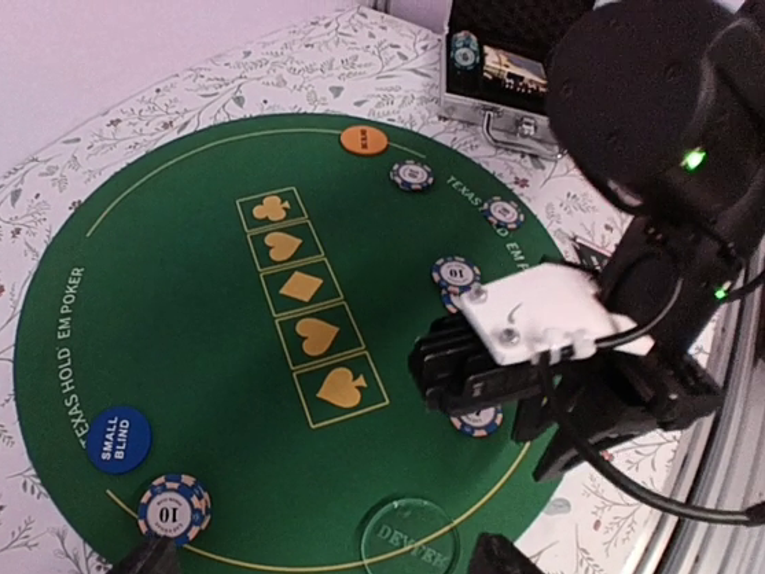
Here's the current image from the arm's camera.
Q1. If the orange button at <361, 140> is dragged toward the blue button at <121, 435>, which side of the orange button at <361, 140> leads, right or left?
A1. left

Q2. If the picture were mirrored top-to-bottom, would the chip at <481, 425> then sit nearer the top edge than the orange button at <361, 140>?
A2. yes

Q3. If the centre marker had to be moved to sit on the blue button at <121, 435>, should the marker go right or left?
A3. left

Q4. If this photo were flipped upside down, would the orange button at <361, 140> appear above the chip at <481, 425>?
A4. no

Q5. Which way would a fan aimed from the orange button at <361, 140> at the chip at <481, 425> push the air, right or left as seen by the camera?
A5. right

